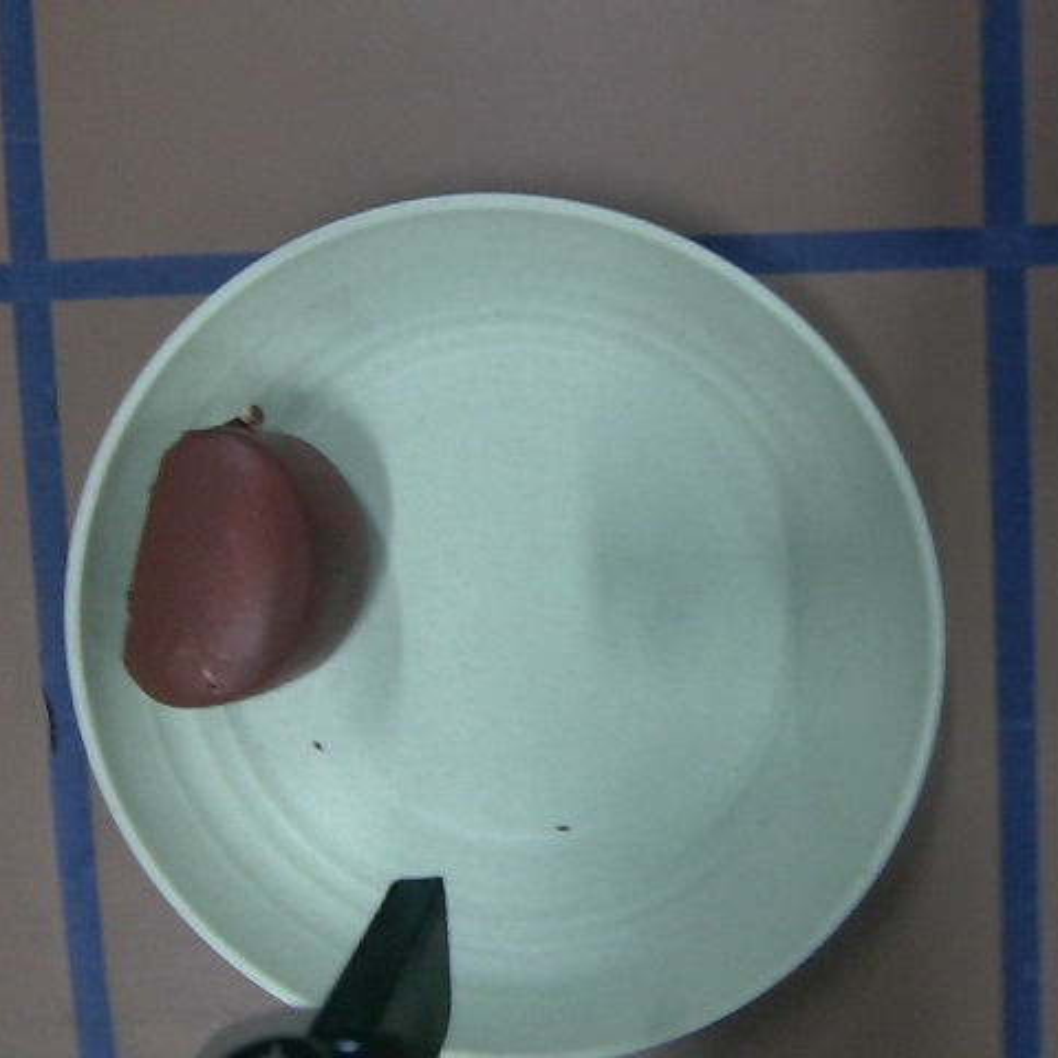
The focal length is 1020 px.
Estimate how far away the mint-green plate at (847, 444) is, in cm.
23.0
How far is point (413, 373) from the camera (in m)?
0.248
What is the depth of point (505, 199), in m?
0.222
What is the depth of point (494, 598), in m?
0.252
